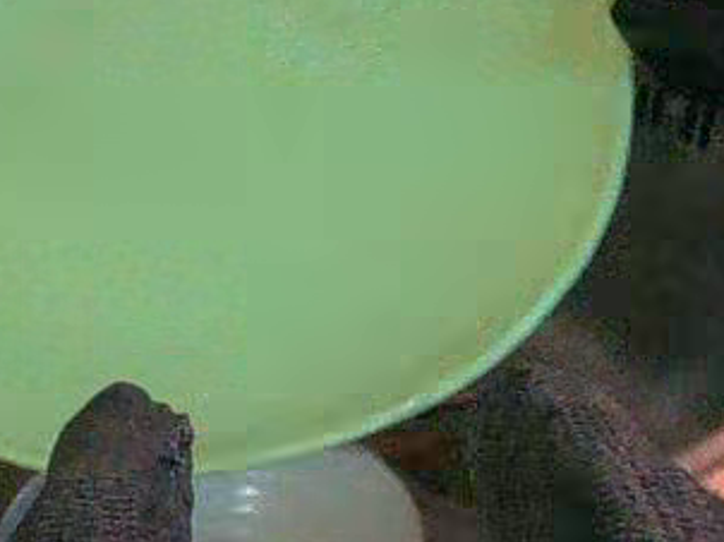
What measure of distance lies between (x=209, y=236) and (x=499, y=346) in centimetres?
8.3

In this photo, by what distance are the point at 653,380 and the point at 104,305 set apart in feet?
1.07

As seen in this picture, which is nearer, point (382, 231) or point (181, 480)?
point (181, 480)

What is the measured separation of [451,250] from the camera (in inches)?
8.55

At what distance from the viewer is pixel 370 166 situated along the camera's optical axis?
238mm

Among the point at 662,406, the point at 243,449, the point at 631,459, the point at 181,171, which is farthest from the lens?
the point at 662,406

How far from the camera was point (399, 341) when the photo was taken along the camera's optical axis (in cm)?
20.6

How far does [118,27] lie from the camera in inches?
10.93

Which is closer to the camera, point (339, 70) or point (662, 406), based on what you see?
point (339, 70)

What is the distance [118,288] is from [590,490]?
0.18 metres

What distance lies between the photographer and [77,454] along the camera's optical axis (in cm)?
8.2

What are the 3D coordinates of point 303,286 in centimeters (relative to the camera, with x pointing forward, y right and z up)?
(22.4, -1.4, -0.4)

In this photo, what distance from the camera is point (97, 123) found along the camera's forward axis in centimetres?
26.7

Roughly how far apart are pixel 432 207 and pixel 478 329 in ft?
0.12

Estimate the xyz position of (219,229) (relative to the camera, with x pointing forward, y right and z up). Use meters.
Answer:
(0.241, -0.036, 0.010)

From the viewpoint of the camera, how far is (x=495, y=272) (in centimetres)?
20.9

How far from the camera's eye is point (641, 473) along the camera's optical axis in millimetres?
77

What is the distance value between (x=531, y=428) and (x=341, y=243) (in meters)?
0.14

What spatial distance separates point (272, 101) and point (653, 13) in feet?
0.31

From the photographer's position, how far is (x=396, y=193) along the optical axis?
23.2cm

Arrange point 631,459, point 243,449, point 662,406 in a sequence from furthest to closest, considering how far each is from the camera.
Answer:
1. point 662,406
2. point 243,449
3. point 631,459

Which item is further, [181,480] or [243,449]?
[243,449]

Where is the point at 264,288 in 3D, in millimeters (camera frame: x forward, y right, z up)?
(227, -23, -5)
